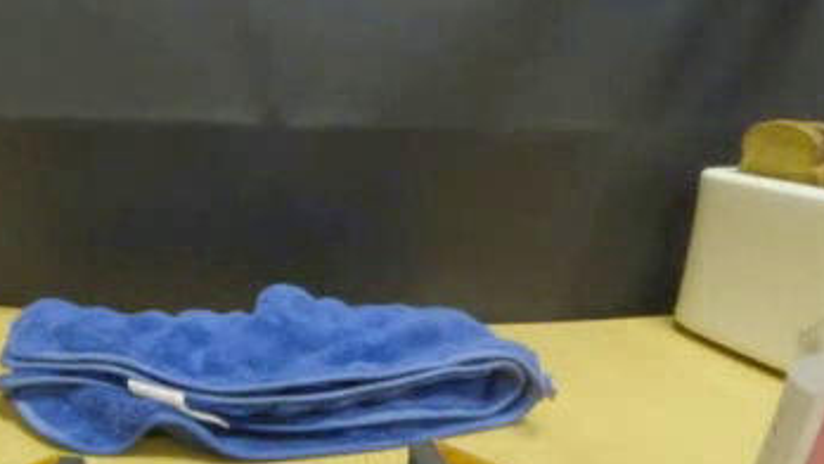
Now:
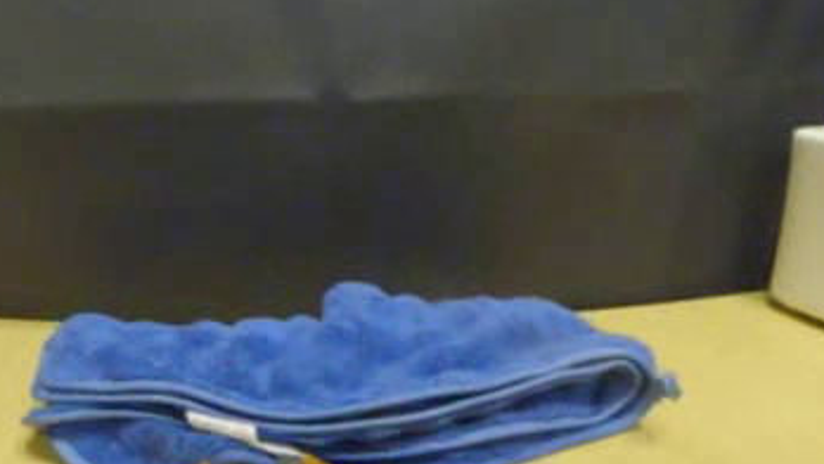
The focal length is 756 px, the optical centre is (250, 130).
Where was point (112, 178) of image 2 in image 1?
[78, 184]
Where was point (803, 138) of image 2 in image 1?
[709, 177]
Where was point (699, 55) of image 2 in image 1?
[614, 97]
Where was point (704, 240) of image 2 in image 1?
[616, 266]
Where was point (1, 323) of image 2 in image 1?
out of view
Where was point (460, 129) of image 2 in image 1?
[387, 154]
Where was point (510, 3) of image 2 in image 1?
[439, 45]
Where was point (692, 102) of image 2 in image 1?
[605, 139]
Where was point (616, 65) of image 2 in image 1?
[534, 103]
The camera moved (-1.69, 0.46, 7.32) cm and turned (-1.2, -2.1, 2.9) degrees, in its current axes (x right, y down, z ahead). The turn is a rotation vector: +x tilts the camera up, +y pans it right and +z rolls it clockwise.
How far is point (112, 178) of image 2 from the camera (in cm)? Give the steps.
In image 1: (78, 184)
Lens distortion: too large to triangulate
Depth by eye ~ 52.3 cm
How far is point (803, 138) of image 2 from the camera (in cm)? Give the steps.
In image 1: (709, 177)
Lens distortion: too large to triangulate
Depth by eye ~ 48.1 cm
